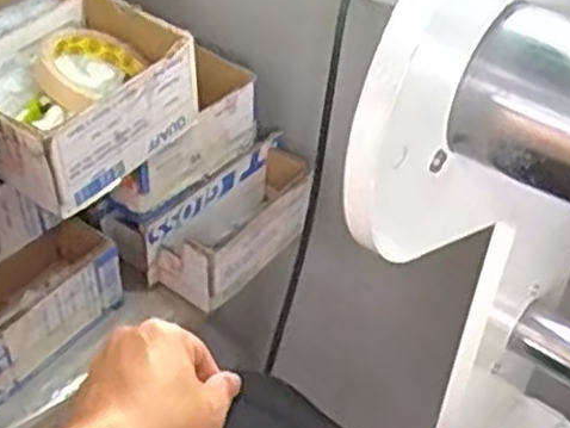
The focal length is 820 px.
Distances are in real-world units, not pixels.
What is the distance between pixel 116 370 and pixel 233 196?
0.385 m

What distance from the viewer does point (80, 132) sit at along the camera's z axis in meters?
0.585

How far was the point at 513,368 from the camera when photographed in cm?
68.0

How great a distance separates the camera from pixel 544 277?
0.535 meters

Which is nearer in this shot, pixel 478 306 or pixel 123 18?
pixel 478 306

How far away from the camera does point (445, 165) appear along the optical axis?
10.38 inches

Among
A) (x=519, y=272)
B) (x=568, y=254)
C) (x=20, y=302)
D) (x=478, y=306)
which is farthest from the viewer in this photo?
(x=20, y=302)

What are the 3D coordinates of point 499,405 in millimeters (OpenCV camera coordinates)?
(173, 156, 677)

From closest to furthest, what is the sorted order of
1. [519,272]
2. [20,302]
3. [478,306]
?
[478,306], [519,272], [20,302]

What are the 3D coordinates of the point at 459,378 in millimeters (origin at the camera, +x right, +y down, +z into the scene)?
(99, 93, 472)

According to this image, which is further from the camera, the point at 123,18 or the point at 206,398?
the point at 123,18

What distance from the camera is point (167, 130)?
0.667 metres

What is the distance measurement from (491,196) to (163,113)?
37.3 centimetres

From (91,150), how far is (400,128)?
0.418 metres

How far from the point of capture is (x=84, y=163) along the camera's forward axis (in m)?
0.604

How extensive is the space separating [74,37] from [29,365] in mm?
278

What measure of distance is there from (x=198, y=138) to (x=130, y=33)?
112 millimetres

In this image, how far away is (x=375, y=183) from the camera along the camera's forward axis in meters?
0.229

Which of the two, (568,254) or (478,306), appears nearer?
(478,306)

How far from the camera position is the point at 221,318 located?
37.83 inches

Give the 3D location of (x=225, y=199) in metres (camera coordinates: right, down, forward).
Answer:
(-0.060, -0.014, 0.830)

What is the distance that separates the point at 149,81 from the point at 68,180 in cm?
9.7

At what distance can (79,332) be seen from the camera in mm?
718
